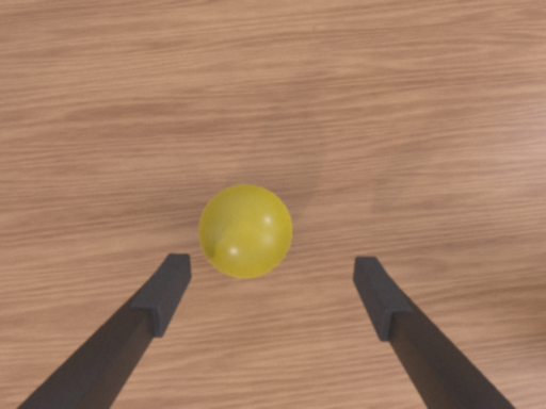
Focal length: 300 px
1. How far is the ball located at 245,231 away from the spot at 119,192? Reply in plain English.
The straight-line distance between the ball located at 245,231 and the spot at 119,192 is 87 mm.
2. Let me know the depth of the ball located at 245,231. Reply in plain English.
Looking through the camera, the ball located at 245,231 is about 116 mm away.
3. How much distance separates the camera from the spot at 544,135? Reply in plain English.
The spot at 544,135 is at a depth of 173 mm.
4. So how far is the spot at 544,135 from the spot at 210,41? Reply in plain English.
The distance from the spot at 544,135 to the spot at 210,41 is 206 mm.
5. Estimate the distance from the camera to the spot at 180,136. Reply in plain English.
The camera is separated from the spot at 180,136 by 168 mm.
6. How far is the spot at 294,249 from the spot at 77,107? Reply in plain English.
The actual distance between the spot at 294,249 and the spot at 77,107 is close to 148 mm.
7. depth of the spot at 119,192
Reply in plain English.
In camera coordinates, the spot at 119,192 has a depth of 161 mm.
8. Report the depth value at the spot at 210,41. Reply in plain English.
From where the picture was taken, the spot at 210,41 is about 181 mm away.
